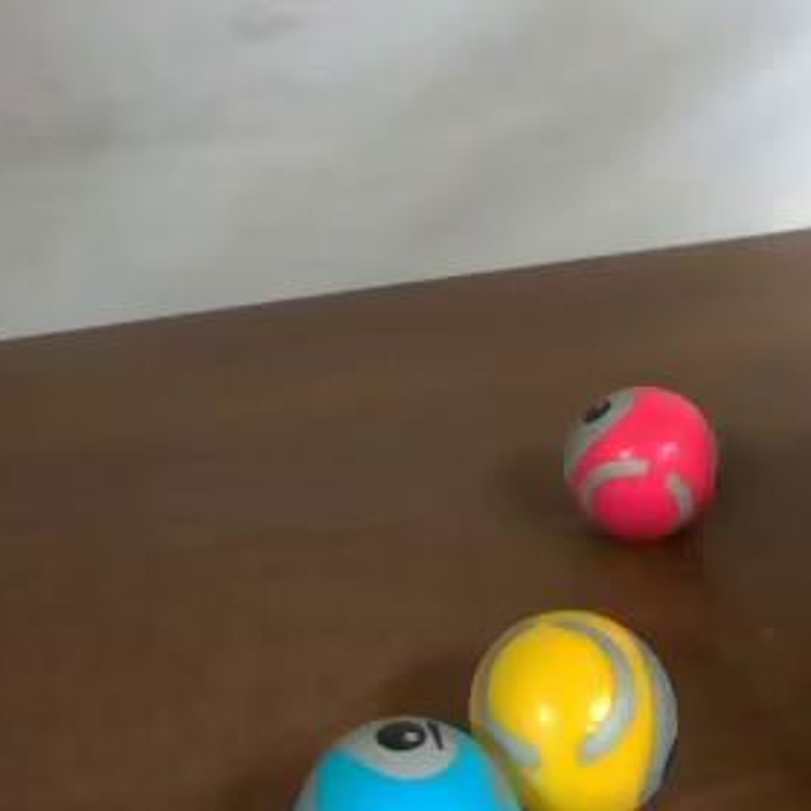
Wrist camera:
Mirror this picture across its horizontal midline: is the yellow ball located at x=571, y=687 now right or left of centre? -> right
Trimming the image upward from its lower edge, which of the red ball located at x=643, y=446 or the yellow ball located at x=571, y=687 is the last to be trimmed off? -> the red ball
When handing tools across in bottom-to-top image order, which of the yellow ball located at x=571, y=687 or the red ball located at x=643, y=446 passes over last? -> the red ball
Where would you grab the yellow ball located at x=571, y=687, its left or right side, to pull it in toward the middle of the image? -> left
